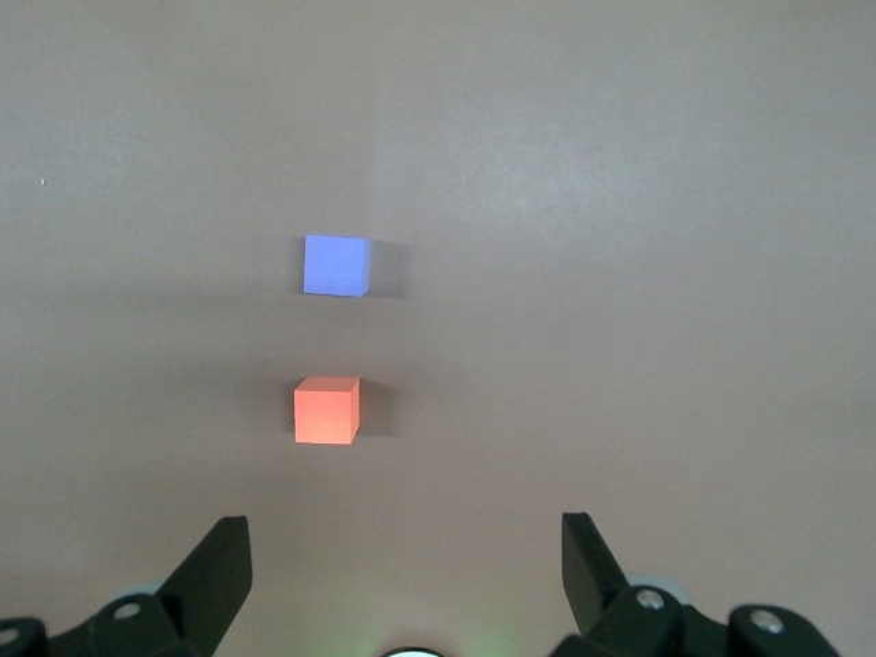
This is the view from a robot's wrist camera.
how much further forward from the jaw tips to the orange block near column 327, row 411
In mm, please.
413 millimeters
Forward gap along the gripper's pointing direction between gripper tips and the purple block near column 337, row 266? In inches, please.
16 inches
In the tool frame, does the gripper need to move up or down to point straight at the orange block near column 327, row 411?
down
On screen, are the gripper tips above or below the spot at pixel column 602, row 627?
above
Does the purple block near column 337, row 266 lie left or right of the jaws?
left
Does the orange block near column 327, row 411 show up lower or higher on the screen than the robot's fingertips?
higher
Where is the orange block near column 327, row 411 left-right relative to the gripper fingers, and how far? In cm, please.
11 centimeters to the left
